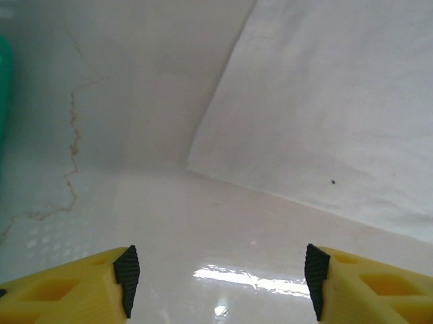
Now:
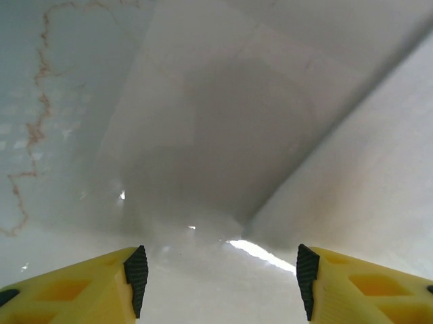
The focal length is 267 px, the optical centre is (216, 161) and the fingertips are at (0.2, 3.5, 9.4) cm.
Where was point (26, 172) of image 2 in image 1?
[72, 171]
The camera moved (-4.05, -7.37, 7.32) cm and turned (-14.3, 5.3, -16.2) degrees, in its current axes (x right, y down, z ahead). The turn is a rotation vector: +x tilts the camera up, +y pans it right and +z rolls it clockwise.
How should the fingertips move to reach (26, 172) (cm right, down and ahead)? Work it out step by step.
Same point in image 1: (72, 171)
Lens distortion: small
Corrected for the turn = (72, 171) rotated by (14.3, -5.3, 16.2) degrees = (45, 54)
Shift in y = 54 - 172 = -118 px
Pixels from centre = 54 - 161 = -107 px
Depth = (focal length * move down - pixels from centre * move ahead) / shift = (267 * (-7.37) - (-107) * 7.32) / (-118) = (-1967.79 - (-783.24)) / (-118) = -1184.55 / (-118) = 10.0 cm
Right of the camera = (x - centre x) * depth / focal length = (26 - 216) * 10.0 / 267 = -7.1 cm
Down from the camera = (y - centre y) * depth / focal length = (172 - 161) * 10.0 / 267 = 0.4 cm
Offset = (right, down, depth) - fingertips = (-7.1, 0.4, 10.0) - (0.2, 3.5, 9.4) = (-7.3, -3.1, 0.6) cm
Would the fingertips close on that exact spot? no
